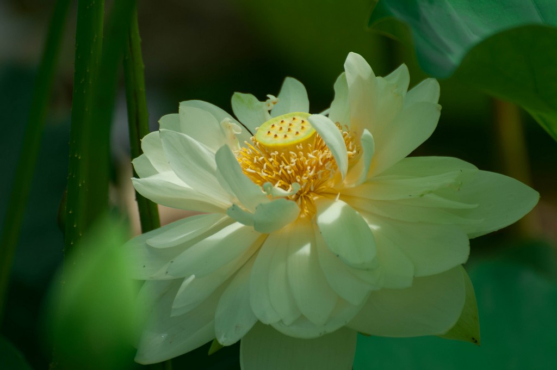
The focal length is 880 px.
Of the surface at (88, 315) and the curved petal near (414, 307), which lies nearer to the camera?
The surface at (88, 315) is closest.

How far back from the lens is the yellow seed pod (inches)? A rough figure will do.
Around 17 inches.

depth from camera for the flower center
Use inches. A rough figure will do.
Roughly 17 inches from the viewpoint.

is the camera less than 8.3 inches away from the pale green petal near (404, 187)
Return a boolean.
false

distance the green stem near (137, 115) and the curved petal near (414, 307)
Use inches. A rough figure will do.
It's about 6 inches.

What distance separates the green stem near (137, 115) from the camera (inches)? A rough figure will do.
Its depth is about 16 inches.

